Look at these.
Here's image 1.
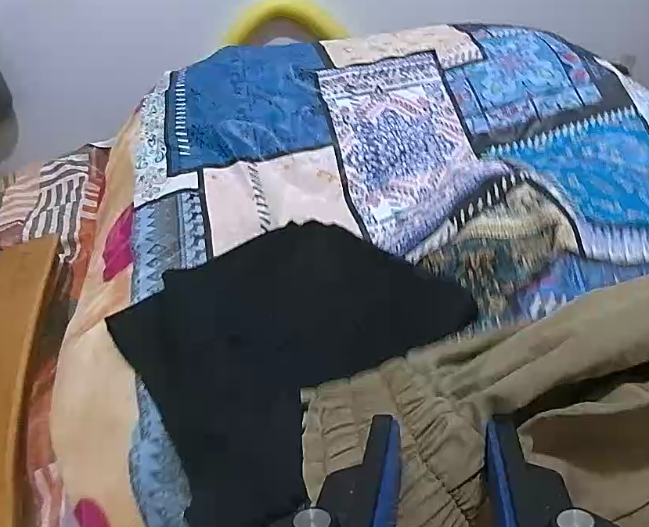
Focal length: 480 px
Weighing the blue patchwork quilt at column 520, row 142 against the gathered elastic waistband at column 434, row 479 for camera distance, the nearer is the gathered elastic waistband.
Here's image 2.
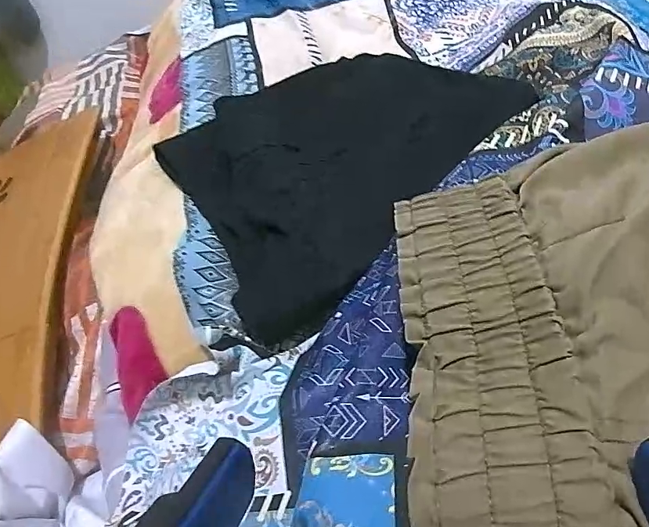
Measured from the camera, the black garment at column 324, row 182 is 14 inches away.
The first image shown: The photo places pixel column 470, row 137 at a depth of 23 inches.
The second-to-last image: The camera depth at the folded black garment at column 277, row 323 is 16 inches.
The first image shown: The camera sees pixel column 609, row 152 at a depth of 20 inches.
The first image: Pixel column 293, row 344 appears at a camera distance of 15 inches.
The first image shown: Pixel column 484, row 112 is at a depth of 23 inches.
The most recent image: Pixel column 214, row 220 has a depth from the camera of 14 inches.
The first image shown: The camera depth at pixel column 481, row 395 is 4 inches.
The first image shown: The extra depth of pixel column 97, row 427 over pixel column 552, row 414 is 10 inches.
